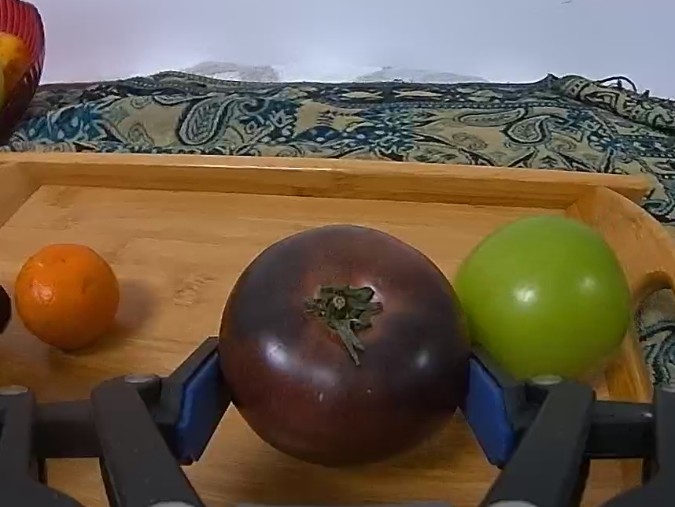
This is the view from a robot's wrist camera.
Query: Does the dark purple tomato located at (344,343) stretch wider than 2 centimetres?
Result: Yes.
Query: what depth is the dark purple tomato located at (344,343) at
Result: Around 11.5 centimetres.
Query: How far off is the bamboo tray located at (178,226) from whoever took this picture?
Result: Around 28.0 centimetres.
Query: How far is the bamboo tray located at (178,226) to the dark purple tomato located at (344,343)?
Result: Around 18.5 centimetres.
